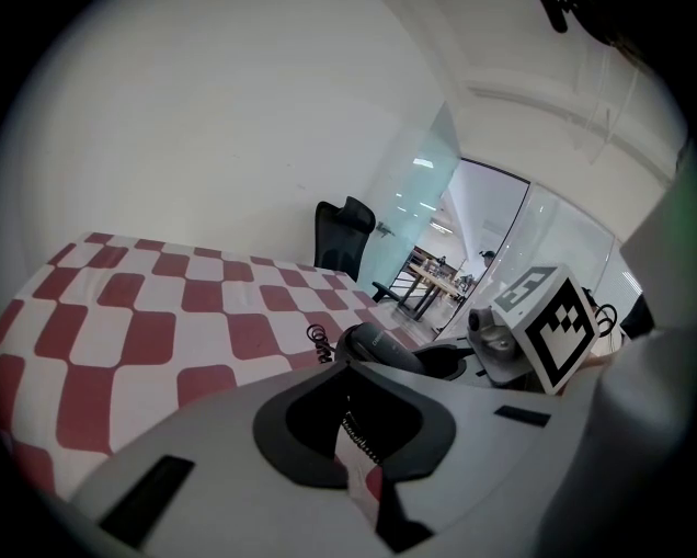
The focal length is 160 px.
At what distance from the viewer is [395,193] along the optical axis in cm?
128.5

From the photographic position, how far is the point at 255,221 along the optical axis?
2.710ft

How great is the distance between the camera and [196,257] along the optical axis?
279 mm

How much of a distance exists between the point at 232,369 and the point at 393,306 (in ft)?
9.368

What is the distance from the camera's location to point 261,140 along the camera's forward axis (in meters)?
0.612

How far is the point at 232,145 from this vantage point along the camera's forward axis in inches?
21.41

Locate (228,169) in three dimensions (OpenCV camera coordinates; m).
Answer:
(-0.567, -0.522, 0.595)

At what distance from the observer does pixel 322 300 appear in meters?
0.389

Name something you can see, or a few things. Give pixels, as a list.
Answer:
- coiled cord (322,340)

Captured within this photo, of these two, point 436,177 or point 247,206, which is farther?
point 436,177

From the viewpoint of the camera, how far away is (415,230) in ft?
5.925

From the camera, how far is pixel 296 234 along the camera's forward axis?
1.023m

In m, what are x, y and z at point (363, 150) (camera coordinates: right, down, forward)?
(0.102, -0.871, 0.956)

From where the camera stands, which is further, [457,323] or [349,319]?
[457,323]

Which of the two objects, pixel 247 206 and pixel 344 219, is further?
pixel 344 219

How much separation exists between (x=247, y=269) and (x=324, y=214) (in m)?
0.717

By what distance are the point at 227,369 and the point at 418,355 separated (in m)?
0.222

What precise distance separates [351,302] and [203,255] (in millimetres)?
382
